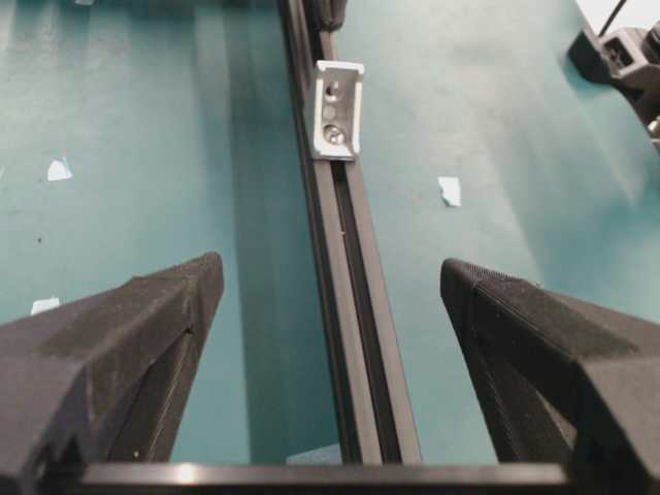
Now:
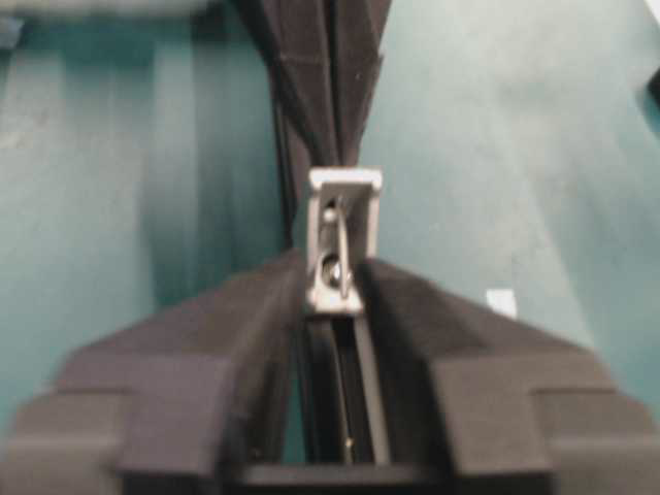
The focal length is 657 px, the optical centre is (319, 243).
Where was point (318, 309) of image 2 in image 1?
[321, 154]
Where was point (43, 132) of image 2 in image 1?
[117, 61]
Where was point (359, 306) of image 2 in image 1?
[349, 155]
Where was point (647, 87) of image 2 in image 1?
[566, 53]
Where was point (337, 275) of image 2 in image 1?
[335, 136]
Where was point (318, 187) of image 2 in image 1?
[322, 69]
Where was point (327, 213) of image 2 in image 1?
[327, 96]
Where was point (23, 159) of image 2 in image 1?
[104, 77]
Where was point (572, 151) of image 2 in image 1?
[506, 93]
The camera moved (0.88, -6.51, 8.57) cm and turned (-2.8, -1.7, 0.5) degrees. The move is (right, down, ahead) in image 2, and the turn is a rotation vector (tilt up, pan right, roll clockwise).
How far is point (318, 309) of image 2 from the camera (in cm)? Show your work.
In image 1: (321, 154)
Lens distortion: small
Corrected for the turn = (321, 154) rotated by (2.8, 1.7, -0.5) degrees = (340, 121)
Shift in y = 121 - 309 = -188 px
Pixels from centre = 121 - 243 = -122 px
Depth = (focal length * move down - pixels from centre * move ahead) / shift = (657 * (-6.51) - (-122) * 8.57) / (-188) = (-4277.07 - (-1045.54)) / (-188) = -3231.53 / (-188) = 17.2 cm
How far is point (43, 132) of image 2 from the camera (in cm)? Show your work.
In image 1: (117, 61)
Lens distortion: small
Corrected for the turn = (117, 61) rotated by (2.8, 1.7, -0.5) degrees = (134, 29)
Shift in y = 29 - 132 = -103 px
Pixels from centre = 29 - 243 = -214 px
Depth = (focal length * move down - pixels from centre * move ahead) / shift = (657 * (-6.51) - (-214) * 8.57) / (-103) = (-4277.07 - (-1833.98)) / (-103) = -2443.09 / (-103) = 23.7 cm
